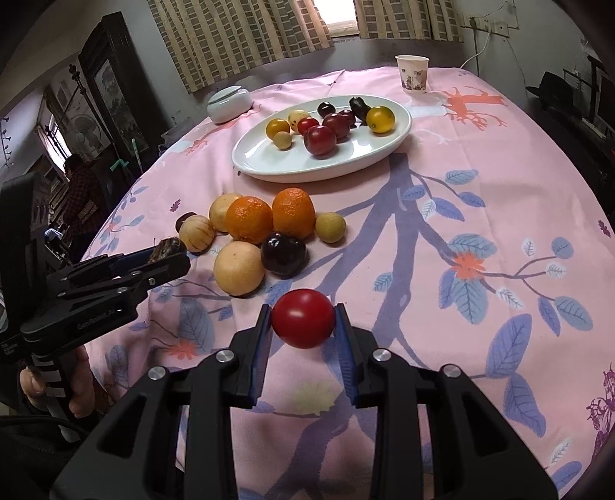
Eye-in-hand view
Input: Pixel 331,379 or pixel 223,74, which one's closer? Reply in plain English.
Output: Pixel 331,379 is in front.
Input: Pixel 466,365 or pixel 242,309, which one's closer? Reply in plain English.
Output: Pixel 466,365 is in front.
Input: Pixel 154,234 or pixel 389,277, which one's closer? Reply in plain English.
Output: Pixel 389,277 is in front.
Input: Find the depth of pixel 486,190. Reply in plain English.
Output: 17.6 centimetres, roughly.
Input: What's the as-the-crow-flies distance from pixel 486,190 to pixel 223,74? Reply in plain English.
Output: About 142.4 centimetres, straight-line.
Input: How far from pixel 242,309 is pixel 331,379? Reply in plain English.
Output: I get 8.9 centimetres.
